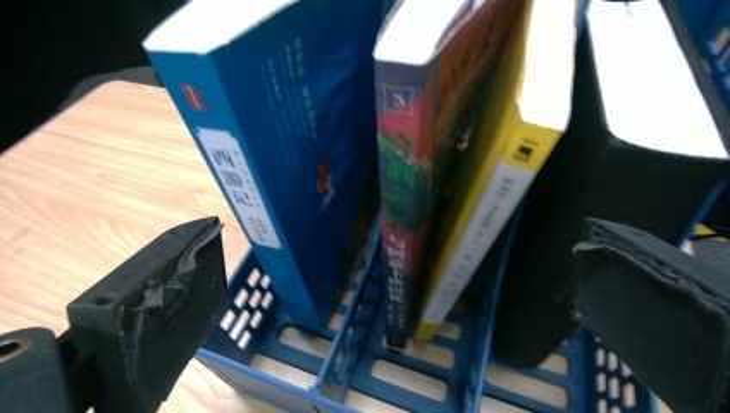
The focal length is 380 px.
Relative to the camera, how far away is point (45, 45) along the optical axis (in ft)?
4.311

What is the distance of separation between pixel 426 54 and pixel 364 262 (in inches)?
10.15

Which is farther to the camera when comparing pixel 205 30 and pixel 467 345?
pixel 467 345

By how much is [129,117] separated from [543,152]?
57.7 centimetres

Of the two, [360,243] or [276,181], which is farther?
[360,243]

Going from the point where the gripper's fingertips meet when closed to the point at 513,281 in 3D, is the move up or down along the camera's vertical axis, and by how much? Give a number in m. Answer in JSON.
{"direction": "down", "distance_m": 0.040}

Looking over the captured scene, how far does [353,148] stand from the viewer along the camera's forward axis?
0.257 meters

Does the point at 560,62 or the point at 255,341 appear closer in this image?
the point at 560,62

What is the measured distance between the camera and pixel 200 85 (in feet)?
0.447

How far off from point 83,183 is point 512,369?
50.5 cm

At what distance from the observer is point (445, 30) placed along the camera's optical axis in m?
0.121

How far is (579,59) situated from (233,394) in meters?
0.317

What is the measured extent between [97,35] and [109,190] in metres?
1.370

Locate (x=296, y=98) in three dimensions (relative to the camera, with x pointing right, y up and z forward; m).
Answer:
(-0.032, 0.051, 0.177)

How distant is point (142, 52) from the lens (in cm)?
152.1

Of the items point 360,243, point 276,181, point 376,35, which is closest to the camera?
point 276,181

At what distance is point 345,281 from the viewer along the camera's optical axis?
320mm

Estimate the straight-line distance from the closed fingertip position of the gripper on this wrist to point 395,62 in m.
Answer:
0.050

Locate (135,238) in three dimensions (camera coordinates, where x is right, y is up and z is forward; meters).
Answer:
(-0.240, -0.034, 0.390)

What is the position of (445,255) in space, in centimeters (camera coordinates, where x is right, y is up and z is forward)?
(4.6, -2.8, 21.1)

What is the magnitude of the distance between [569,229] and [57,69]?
180.8 centimetres

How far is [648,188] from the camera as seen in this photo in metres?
0.135

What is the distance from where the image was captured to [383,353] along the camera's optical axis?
29.3 centimetres

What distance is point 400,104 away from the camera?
123 millimetres

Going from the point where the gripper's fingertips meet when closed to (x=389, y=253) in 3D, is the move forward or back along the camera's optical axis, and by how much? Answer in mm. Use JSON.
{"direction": "forward", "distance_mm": 81}

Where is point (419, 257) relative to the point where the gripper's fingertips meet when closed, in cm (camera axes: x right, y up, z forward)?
(2.3, -2.3, 10.2)

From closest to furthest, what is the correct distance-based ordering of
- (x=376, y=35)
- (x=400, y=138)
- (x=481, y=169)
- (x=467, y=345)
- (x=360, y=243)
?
(x=400, y=138)
(x=481, y=169)
(x=376, y=35)
(x=467, y=345)
(x=360, y=243)
